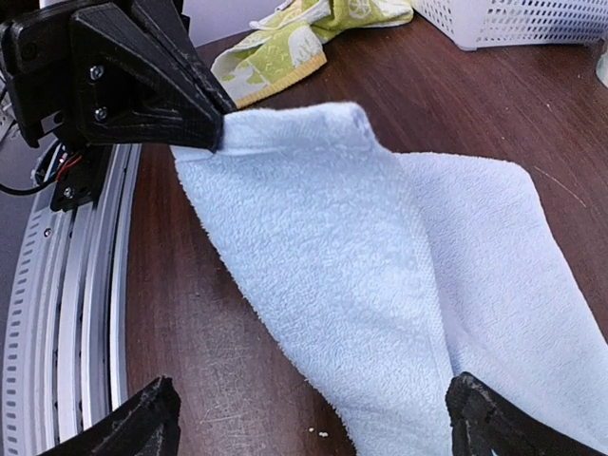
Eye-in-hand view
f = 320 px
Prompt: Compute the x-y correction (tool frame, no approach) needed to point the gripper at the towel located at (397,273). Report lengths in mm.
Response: right 28 and up 31

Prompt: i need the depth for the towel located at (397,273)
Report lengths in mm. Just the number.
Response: 103

